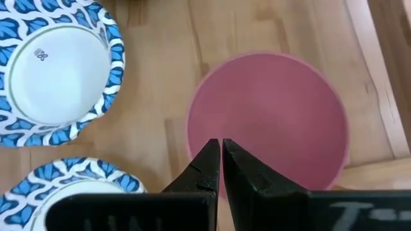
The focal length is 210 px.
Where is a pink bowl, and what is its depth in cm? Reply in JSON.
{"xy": [270, 122], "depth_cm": 25.1}
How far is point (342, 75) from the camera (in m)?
0.273
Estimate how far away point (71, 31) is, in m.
0.271
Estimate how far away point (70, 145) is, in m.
0.255
